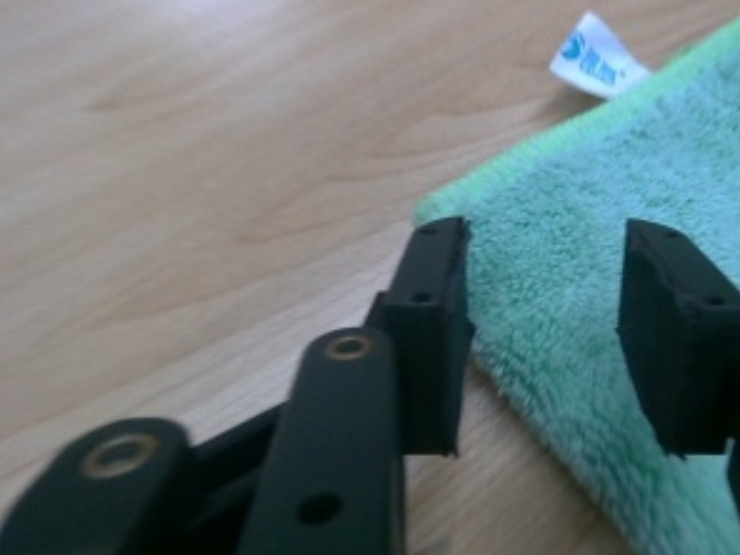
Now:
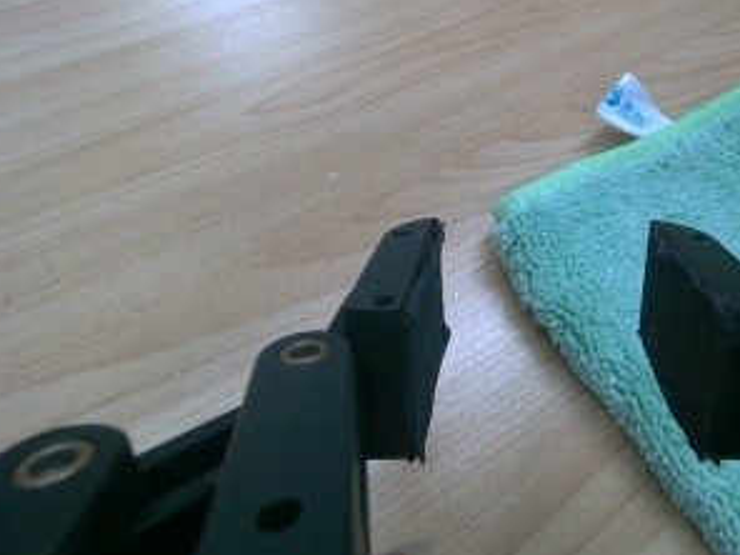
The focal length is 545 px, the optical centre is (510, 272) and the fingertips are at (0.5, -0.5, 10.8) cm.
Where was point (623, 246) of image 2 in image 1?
[587, 255]
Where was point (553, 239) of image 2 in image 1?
[491, 255]
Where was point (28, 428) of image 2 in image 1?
out of view
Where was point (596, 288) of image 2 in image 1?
[553, 314]
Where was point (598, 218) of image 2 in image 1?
[552, 219]
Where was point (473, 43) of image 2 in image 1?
out of view
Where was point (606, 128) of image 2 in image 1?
[566, 89]
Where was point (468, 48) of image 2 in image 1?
out of view
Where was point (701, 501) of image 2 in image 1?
out of view
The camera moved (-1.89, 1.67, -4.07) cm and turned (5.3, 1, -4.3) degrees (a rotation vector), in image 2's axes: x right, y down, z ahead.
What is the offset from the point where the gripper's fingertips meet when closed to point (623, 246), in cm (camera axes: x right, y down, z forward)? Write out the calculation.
Match in image 1: (587, 255)
Lens distortion: small
Corrected for the turn = (587, 255) rotated by (-5.3, -1, 4.3) degrees = (577, 311)
Disparity in y = 311 - 246 = 65 px
Pixels from centre = 311 - 272 = 39 px
Depth = (focal length · move down - pixels from centre · move ahead) / disparity = (545 · 1.67 - 39 · (-4.07)) / 65 = (910.15 - (-158.73)) / 65 = 1068.88 / 65 = 16.4 cm
Right of the camera = (x - centre x) · depth / focal length = (623 - 510) · 16.4 / 545 = 3.4 cm
Down from the camera = (y - centre y) · depth / focal length = (246 - 272) · 16.4 / 545 = -0.8 cm
Offset = (right, down, depth) - fingertips = (3.4, -0.8, 16.4) - (0.5, -0.5, 10.8) = (2.9, -0.3, 5.6) cm
Is that point where the fingertips would close? no
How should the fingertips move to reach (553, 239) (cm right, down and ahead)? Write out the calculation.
Match in image 1: (491, 255)
Lens distortion: small
Corrected for the turn = (491, 255) rotated by (-5.3, -1, 4.3) degrees = (481, 304)
Disparity in x = 481 - 553 = -72 px
Pixels from centre = 481 - 510 = -29 px
Depth = (focal length · move right - pixels from centre · move ahead) / disparity = (545 · (-1.89) - (-29) · (-4.07)) / (-72) = (-1030.05 - 118.03) / (-72) = -1148.08 / (-72) = 15.9 cm
Right of the camera = (x - centre x) · depth / focal length = (553 - 510) · 15.9 / 545 = 1.3 cm
Down from the camera = (y - centre y) · depth / focal length = (239 - 272) · 15.9 / 545 = -1.0 cm
Offset = (right, down, depth) - fingertips = (1.3, -1.0, 15.9) - (0.5, -0.5, 10.8) = (0.8, -0.5, 5.1) cm
Is that point where the fingertips would close? no
